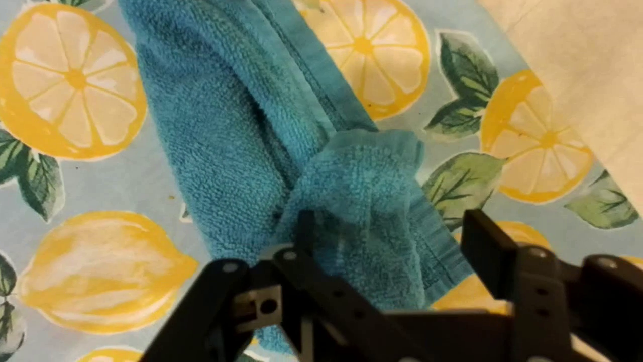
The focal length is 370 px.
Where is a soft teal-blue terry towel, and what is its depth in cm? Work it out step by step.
Pixel: (278, 149)
Edge pixels: (181, 189), (367, 117)
Span in pixels = sqrt((367 - 181)^2 + (189 - 117)^2) = 199 px
Real span ≈ 10.2 cm
Depth = focal length * real span / span in pixels = 370 * 10.2 / 199 = 19.0 cm
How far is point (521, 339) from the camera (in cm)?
7.6
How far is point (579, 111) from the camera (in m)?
0.212
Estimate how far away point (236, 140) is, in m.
0.169
